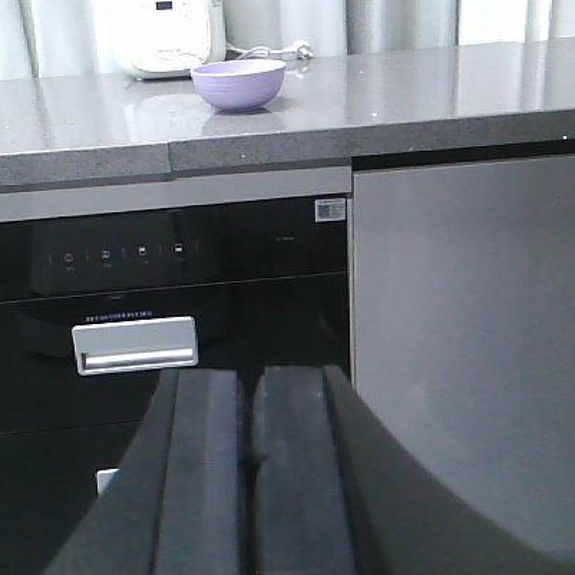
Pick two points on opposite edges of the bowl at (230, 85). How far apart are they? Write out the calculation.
Physical size ≈ 11.5 cm
Edges: (195, 85), (280, 85)
Apparent size = 280 - 195 = 85 px
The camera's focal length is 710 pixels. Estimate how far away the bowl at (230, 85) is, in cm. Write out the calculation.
Depth = focal length * physical size / apparent size = 710 * 11.5 / 85 = 96.1 cm
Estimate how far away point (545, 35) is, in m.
1.458
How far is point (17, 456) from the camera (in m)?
1.018
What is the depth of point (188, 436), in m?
0.091
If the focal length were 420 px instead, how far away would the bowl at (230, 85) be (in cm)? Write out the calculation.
Depth = focal length * physical size / apparent size = 420 * 11.5 / 85 = 56.8 cm
